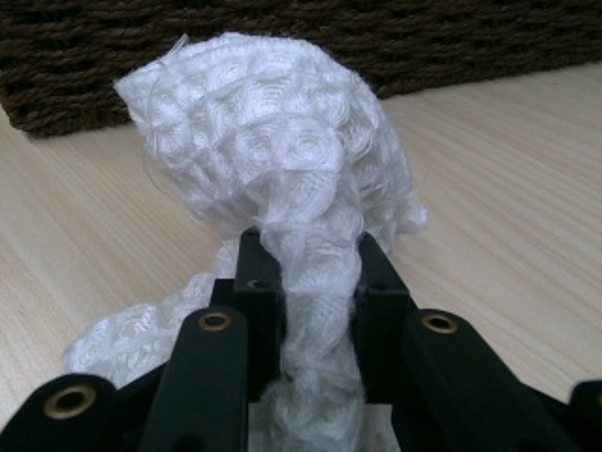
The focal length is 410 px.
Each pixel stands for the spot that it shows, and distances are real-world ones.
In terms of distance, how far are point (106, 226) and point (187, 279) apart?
44mm

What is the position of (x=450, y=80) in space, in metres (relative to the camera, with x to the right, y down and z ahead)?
(0.086, -0.084, 0.244)

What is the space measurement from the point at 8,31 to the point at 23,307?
0.11 metres

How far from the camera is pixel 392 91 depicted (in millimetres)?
235

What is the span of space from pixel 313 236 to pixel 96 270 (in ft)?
0.37

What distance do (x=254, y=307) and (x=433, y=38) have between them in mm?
200

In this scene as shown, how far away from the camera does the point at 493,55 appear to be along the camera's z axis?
0.792ft

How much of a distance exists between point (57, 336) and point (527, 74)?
0.955 ft

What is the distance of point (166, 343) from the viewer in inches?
3.62

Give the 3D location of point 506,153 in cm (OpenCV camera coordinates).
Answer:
(10.6, -3.8, 22.2)

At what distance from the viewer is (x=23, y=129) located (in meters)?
0.19

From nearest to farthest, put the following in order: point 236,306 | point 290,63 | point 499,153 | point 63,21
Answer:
point 236,306
point 290,63
point 63,21
point 499,153

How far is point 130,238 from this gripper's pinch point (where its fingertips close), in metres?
0.09

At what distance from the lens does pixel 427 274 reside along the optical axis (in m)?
0.18

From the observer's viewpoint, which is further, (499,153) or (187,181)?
(499,153)

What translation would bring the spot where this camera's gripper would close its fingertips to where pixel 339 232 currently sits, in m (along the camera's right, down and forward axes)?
(0.010, -0.005, -0.026)

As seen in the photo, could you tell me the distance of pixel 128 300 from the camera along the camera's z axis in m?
0.15

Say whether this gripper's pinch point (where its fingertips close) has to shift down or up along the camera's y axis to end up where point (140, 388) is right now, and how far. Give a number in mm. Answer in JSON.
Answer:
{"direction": "down", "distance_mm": 19}

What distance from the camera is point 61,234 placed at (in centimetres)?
16.4

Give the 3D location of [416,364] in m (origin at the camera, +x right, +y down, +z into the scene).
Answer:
(0.018, 0.022, 0.065)

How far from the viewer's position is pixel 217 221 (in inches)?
4.37

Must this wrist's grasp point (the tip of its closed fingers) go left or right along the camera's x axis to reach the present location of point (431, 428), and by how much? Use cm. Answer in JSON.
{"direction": "right", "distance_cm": 2.1}

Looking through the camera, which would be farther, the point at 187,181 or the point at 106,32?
the point at 106,32

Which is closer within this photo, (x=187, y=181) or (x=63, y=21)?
(x=187, y=181)

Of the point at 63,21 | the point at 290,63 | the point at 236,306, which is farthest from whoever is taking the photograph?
the point at 63,21

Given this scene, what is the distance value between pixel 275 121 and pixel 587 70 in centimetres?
27.2

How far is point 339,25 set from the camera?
20.0cm
